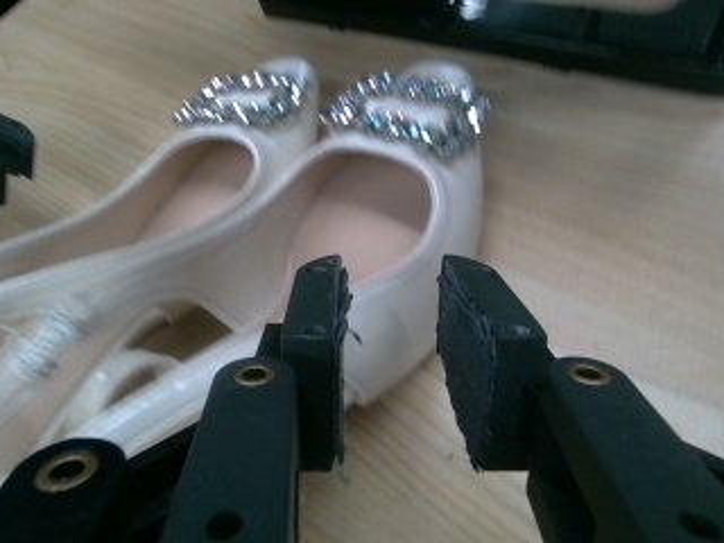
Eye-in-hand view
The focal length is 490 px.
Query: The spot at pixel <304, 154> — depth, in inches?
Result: Maybe 7.7in.
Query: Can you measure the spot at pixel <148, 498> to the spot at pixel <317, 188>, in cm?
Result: ~17.0cm
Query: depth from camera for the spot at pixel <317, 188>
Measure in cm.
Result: 21.9cm, roughly.
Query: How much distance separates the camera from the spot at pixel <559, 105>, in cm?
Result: Roughly 21.2cm.
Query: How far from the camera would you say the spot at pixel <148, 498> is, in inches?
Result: I'd estimate 2.4in.
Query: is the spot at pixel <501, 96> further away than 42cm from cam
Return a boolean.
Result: false
